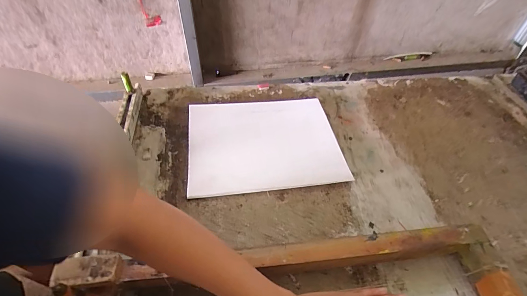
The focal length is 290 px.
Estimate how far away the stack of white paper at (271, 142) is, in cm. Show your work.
Opposite edges: (186, 193), (354, 177)
Physical span ~ 31.4 cm
Span in the image = sqrt((354 - 186)**2 + (193 - 177)**2) = 169 px
Depth = focal length * physical span / span in the image = 290 * 31.4 / 169 = 53.9 cm
